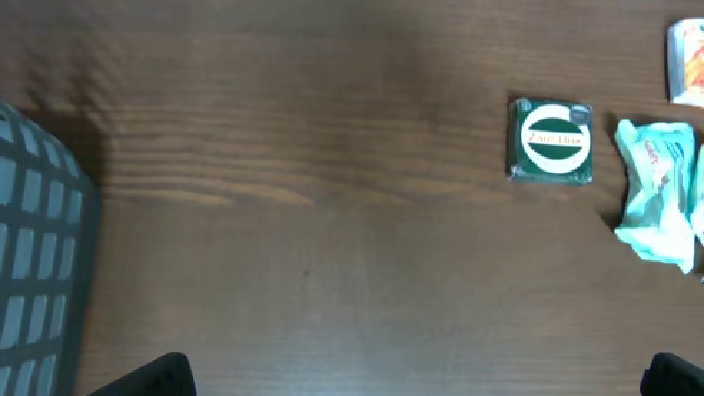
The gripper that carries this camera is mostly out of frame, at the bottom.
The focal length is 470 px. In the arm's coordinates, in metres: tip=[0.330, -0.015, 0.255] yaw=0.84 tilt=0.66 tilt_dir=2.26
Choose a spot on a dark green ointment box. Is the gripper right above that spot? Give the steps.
Dark green ointment box: at (548, 122)
Going straight down, the gripper lands at: (373, 327)
Error right in the picture ~ 0.135 m
Error up in the picture ~ 0.161 m
Picture right, in the arm's axes = (cos(yaw), sin(yaw)) = (cos(0.84), sin(0.84)) = (0.667, 0.745)
Picture up, in the arm's axes = (-sin(yaw), cos(yaw)) = (-0.745, 0.667)
Move = error right * picture right + error up * picture up = 0.135 * (0.667, 0.745) + 0.161 * (-0.745, 0.667) = (-0.030, 0.208) m
Goal = tip + move = (0.330, -0.015) + (-0.030, 0.208) = (0.300, 0.193) m
Distance to move = sqrt((-0.030)**2 + 0.208**2) = 0.210 m
Lined up (within 0.02 m)? 0.210 >= 0.02, so no
